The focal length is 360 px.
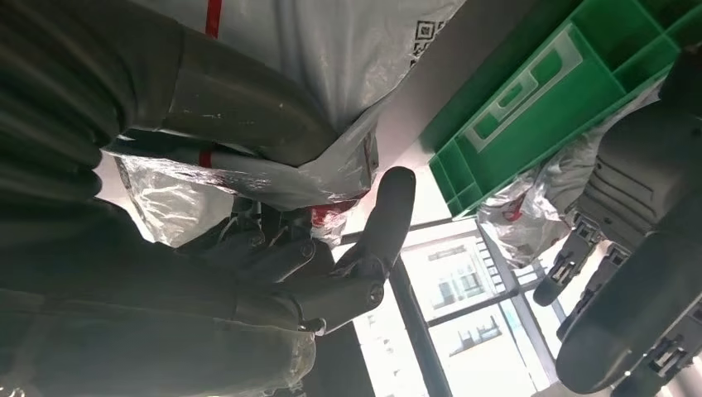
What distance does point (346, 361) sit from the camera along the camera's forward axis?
0.330 m

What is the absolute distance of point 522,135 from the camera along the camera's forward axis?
0.418m

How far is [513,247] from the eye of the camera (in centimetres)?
55.5

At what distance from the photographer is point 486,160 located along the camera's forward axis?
471mm

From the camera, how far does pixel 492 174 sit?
46.9 centimetres

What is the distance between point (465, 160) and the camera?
1.629 ft

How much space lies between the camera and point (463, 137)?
494mm

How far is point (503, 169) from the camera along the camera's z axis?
1.481 feet

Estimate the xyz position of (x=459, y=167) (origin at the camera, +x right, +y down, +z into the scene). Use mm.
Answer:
(156, -51, 508)

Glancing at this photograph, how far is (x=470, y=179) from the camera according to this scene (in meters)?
0.497
